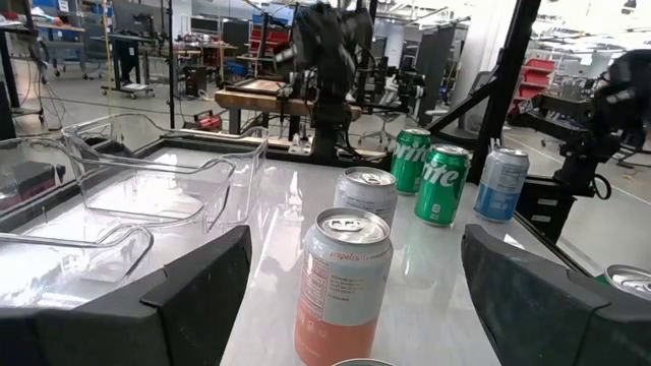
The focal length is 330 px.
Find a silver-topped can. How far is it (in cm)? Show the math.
Location: (364, 191)
Opposite edges: (338, 181), (396, 201)
Size in pixels = √((396 − 338)² + (201 − 181)²) = 61 px
True size ≈ 6.5 cm
Distance = focal length × true size / size in pixels = 330 × 6.5 / 61 = 35.2 cm
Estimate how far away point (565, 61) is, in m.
3.468
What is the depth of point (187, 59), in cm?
383.2
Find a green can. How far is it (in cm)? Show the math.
Location: (446, 161)
Opposite edges: (432, 223), (451, 145)
Size in pixels = √((451 − 432)² + (223 − 145)²) = 80 px
True size ≈ 12.9 cm
Distance = focal length × true size / size in pixels = 330 × 12.9 / 80 = 53.2 cm
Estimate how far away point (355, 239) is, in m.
0.223
